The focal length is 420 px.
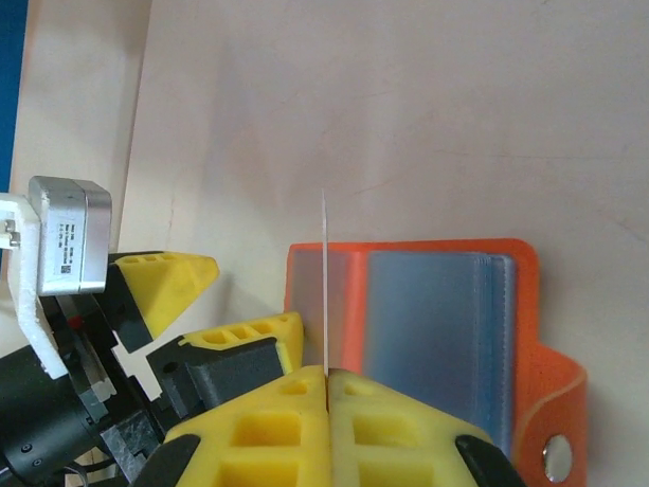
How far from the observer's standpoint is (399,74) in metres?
0.19

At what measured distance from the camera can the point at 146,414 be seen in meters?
0.17

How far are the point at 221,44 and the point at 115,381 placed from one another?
28.1 centimetres

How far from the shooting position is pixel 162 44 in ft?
1.58

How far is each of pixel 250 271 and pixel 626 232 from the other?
21.1 centimetres

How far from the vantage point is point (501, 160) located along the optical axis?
145 mm

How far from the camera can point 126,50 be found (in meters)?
0.58

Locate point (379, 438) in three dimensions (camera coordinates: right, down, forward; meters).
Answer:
(0.010, 0.035, 0.073)

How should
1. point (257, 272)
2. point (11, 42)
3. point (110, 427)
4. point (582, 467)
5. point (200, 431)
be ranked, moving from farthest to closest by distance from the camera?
1. point (11, 42)
2. point (257, 272)
3. point (110, 427)
4. point (582, 467)
5. point (200, 431)

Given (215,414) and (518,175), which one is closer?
(215,414)

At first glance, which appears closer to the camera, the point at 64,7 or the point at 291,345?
the point at 291,345

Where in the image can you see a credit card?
(325, 272)

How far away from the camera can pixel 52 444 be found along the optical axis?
0.552 ft

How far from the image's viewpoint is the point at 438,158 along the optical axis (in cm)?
16.6

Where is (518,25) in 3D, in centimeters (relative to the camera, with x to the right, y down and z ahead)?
(6.8, -7.6, 14.4)

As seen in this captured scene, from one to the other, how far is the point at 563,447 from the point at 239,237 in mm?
225

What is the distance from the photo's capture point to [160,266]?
25.9 centimetres

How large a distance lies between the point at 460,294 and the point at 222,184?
0.753 feet
